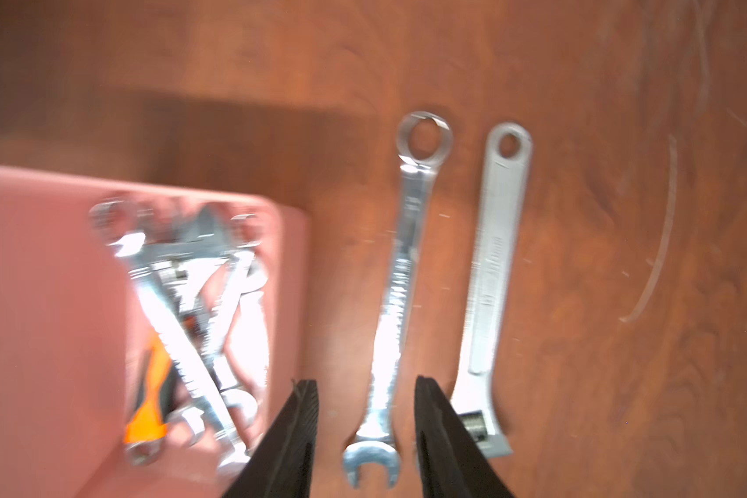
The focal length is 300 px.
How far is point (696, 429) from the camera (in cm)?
20.8
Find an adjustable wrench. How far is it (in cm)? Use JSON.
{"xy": [490, 263], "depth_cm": 19.8}
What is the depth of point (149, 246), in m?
0.206
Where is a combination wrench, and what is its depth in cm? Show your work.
Pixel: (402, 263)
Edge pixels: (371, 463), (427, 111)
Size in the image = √((427 - 371)² + (463 - 111)²) = 356 px
True size ≈ 24.2 cm
Distance from the camera = focal length × true size / size in the image = 300 × 24.2 / 356 = 20.4 cm
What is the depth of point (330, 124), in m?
0.205
